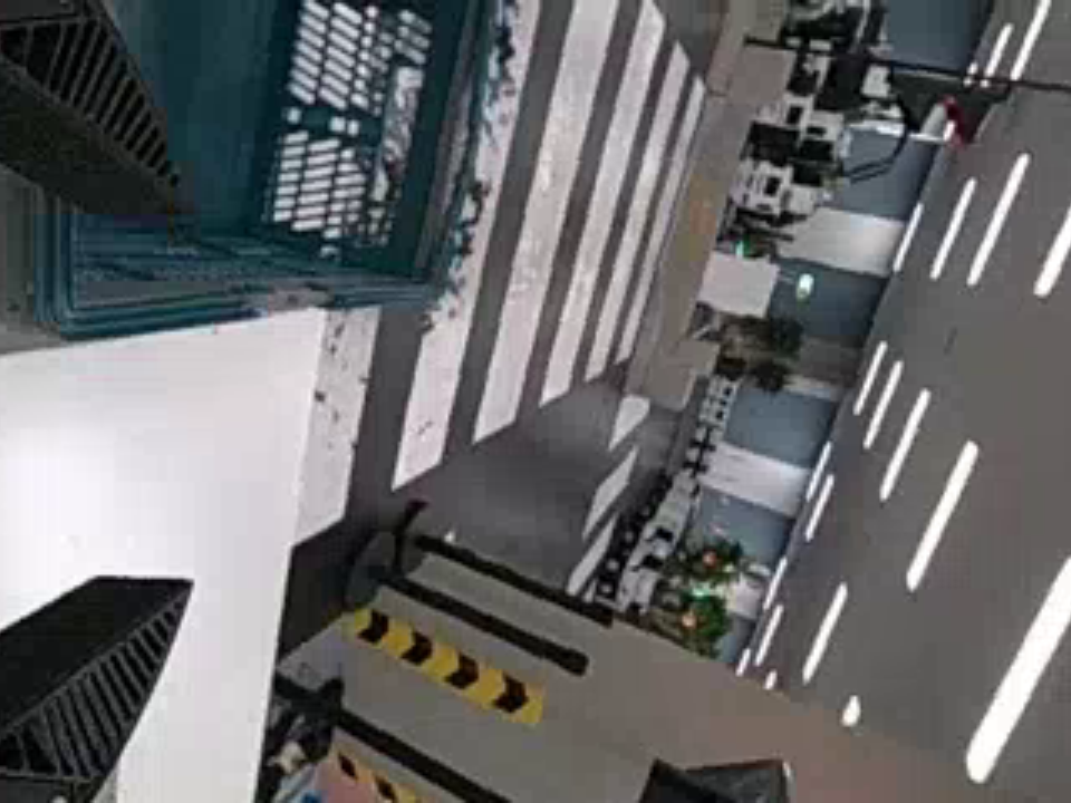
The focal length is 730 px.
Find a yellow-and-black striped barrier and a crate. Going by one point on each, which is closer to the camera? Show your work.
Yellow-and-black striped barrier: at (486, 684), depth: about 255.0 cm
Crate: at (326, 118), depth: about 49.4 cm
Depths: 49.4 < 255.0
Closer: crate
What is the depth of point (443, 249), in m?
0.469
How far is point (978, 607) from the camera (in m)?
4.319
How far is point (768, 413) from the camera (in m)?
13.576
